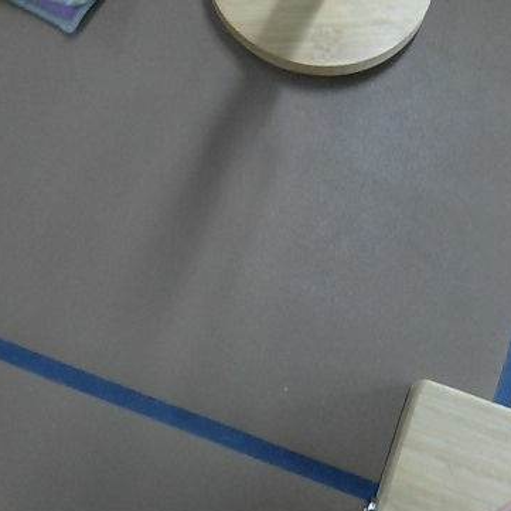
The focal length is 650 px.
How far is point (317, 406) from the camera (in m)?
0.327
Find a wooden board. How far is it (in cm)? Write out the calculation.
Pixel: (307, 36)
Opposite edges: (237, 37), (412, 37)
Size in pixels = 412 - 237 = 175 px
Real size: about 9.7 cm
Distance = focal length * real size / size in pixels = 650 * 9.7 / 175 = 36.0 cm
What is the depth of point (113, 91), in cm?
35.4
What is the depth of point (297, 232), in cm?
34.5
